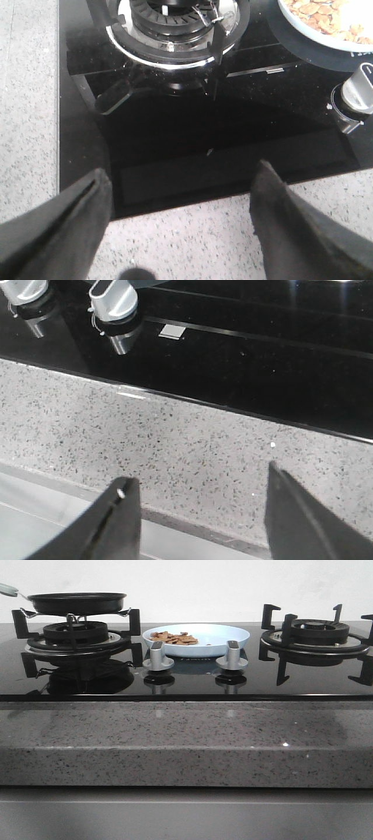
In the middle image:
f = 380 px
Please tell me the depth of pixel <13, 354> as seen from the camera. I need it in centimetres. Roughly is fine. 35 cm
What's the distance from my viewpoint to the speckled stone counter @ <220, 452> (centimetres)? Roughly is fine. 27 cm
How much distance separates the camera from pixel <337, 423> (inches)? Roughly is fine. 10 in
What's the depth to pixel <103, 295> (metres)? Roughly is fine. 0.31 m
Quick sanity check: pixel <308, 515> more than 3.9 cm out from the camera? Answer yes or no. Yes
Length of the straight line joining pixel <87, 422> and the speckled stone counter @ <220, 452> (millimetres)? 108 mm
